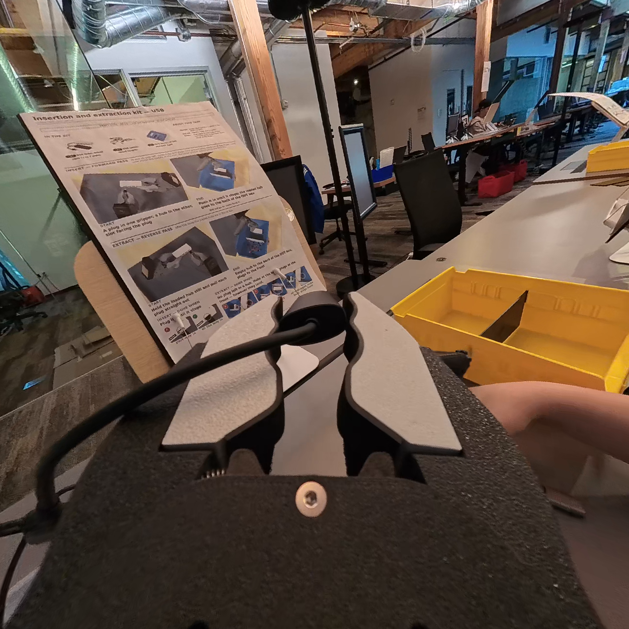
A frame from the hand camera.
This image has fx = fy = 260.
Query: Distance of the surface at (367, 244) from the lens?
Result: It's about 139.1 inches away.
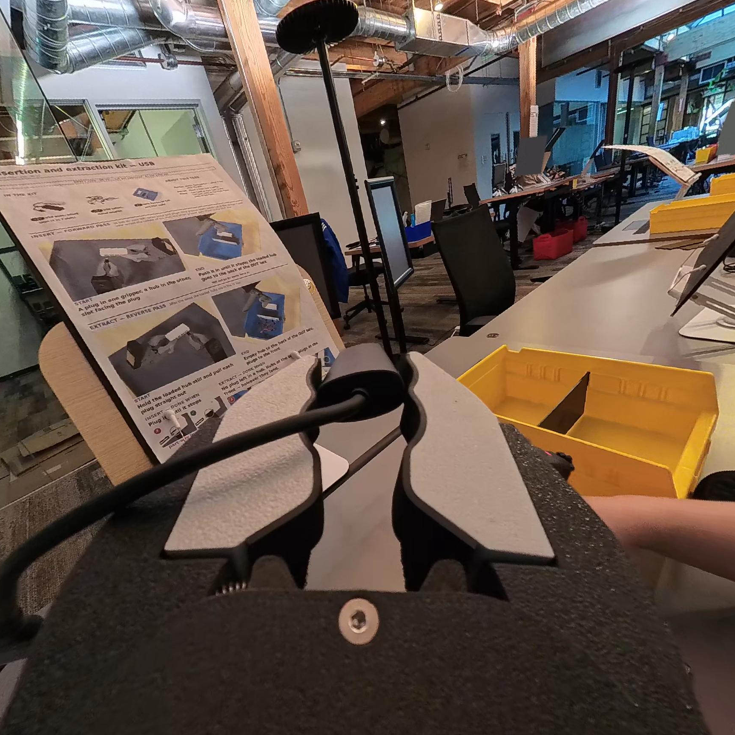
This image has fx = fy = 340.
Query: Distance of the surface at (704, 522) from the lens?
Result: It's about 11.3 inches away.
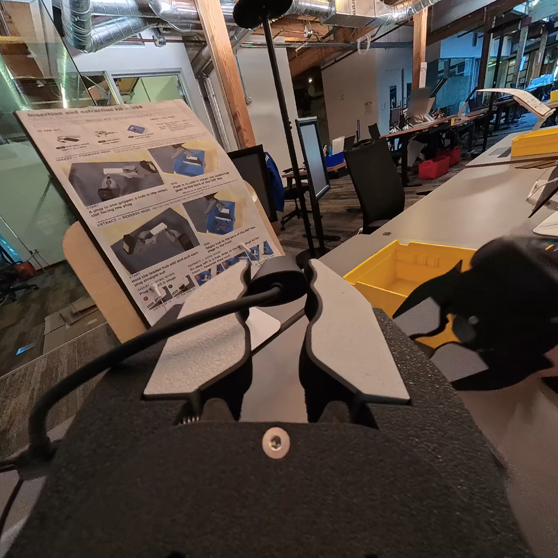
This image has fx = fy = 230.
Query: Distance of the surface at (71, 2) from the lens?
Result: It's about 75.0 inches away.
